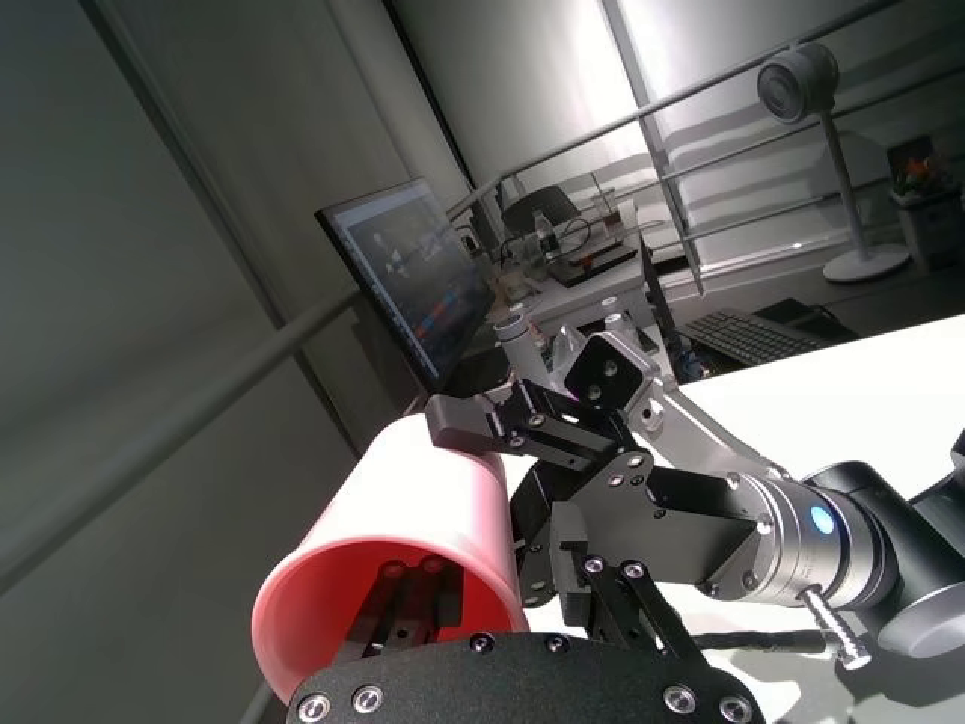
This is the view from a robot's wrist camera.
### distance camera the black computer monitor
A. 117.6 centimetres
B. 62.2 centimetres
A

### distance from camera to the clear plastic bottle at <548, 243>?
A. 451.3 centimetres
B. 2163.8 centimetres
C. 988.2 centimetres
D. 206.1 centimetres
D

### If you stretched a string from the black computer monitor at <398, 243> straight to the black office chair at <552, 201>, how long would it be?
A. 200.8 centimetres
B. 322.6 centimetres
A

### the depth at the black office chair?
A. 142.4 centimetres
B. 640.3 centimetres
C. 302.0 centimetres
C

